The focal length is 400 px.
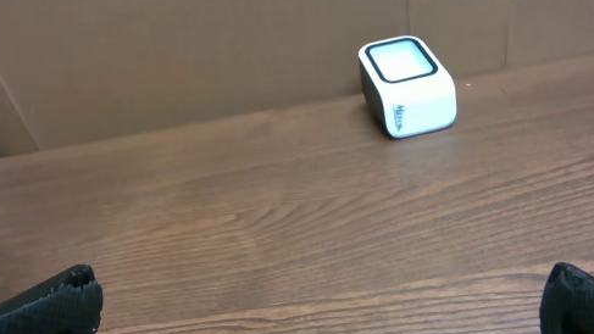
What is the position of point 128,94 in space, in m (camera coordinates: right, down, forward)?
(-0.279, -0.120, 0.648)

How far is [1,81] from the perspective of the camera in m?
0.64

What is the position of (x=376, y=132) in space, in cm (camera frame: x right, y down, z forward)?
(10.1, -4.5, 50.4)

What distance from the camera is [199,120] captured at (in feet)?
2.20

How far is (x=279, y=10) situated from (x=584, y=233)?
17.85 inches

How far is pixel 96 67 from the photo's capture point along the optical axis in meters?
0.62

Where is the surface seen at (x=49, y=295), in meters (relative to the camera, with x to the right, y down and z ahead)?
(-0.050, 0.026, 0.079)

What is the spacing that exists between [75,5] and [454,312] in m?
0.63

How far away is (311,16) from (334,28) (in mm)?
39

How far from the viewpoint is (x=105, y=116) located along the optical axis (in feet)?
2.20

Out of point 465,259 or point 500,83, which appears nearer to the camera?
point 465,259

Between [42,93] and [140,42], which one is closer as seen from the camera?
[140,42]

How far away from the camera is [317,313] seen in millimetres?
293

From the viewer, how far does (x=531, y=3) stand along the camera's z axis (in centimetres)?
55.8

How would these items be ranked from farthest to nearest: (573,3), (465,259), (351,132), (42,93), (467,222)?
(42,93), (573,3), (351,132), (467,222), (465,259)

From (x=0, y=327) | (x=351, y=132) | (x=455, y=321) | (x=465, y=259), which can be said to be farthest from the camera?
(x=351, y=132)

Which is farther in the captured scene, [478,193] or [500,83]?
[500,83]

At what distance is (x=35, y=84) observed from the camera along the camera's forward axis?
64.5 centimetres

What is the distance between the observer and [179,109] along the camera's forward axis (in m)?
0.66

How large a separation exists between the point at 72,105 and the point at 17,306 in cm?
68.9

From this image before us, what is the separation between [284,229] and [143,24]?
407 millimetres

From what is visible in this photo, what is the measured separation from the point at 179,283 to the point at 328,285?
5.06 inches

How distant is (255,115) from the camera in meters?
0.61
